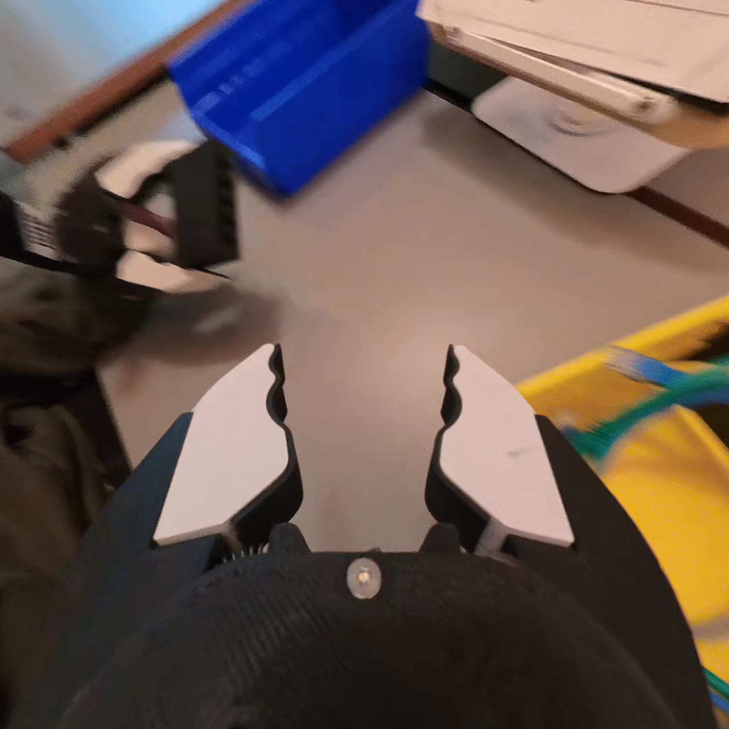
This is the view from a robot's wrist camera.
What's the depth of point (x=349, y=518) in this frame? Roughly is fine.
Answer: Somewhere near 26 cm.
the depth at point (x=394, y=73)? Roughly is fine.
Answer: The camera is 39 cm from point (x=394, y=73).
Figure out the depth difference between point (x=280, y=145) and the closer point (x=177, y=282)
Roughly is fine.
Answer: Approximately 10 cm.
